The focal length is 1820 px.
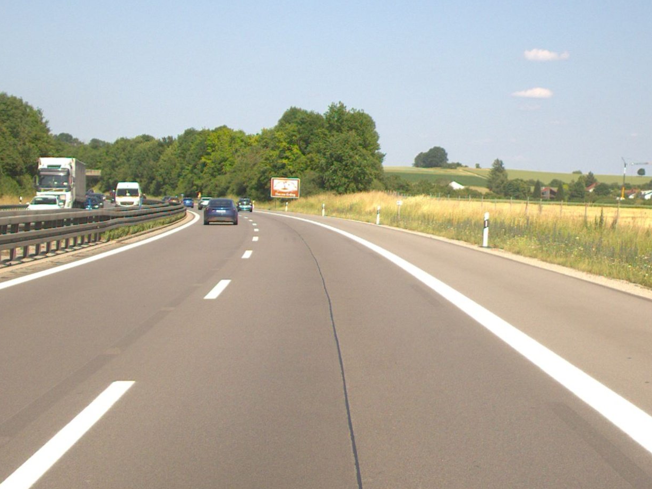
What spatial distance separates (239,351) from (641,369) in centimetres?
393

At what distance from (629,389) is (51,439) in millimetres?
4941

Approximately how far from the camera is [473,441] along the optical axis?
1116 centimetres

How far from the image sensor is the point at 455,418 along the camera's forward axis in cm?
1221

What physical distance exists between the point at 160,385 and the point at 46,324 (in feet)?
22.7

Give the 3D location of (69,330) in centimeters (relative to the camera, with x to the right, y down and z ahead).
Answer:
(-278, 93, 1975)

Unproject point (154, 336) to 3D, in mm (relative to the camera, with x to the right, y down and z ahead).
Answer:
(-1794, 961, 19042)

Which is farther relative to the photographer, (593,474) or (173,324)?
(173,324)

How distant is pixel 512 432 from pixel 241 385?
10.9 feet

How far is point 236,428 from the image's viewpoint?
1164cm

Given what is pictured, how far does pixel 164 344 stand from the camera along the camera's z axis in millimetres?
18092

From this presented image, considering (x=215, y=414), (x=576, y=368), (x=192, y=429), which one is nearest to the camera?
(x=192, y=429)

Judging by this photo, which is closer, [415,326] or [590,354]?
[590,354]

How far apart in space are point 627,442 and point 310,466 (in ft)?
7.19

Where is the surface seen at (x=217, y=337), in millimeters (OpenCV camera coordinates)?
(-1117, 955, 18887)

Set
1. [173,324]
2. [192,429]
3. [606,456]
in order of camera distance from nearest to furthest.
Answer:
[606,456], [192,429], [173,324]

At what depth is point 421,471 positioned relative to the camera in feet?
32.8

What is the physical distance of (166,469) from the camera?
992 cm

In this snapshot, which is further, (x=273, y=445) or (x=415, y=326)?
(x=415, y=326)

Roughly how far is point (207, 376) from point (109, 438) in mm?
3669

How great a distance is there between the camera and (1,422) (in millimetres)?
12098

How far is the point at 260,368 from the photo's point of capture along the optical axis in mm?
15519

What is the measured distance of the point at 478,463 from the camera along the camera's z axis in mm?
10241
